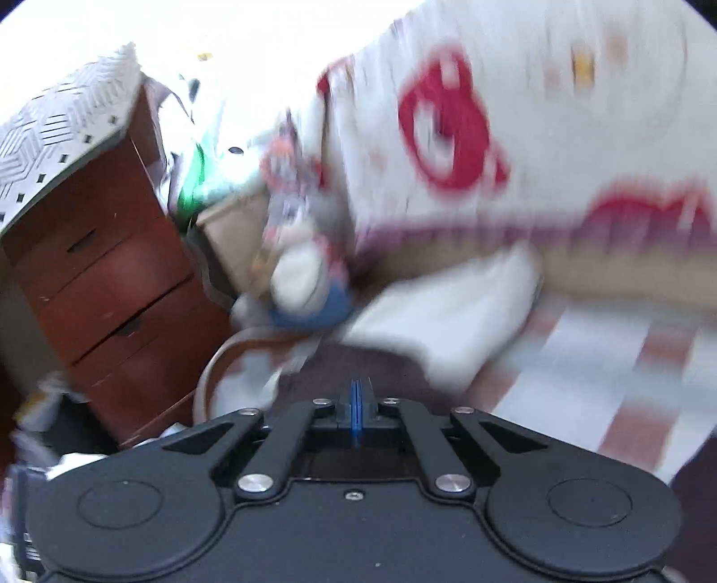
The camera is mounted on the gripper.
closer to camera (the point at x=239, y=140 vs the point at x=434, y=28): The point at x=434, y=28
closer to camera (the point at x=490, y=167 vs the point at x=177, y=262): The point at x=490, y=167
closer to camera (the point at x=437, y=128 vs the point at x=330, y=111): The point at x=437, y=128
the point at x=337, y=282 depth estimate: 28.3 inches
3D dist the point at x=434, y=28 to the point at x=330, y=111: 14.4 inches
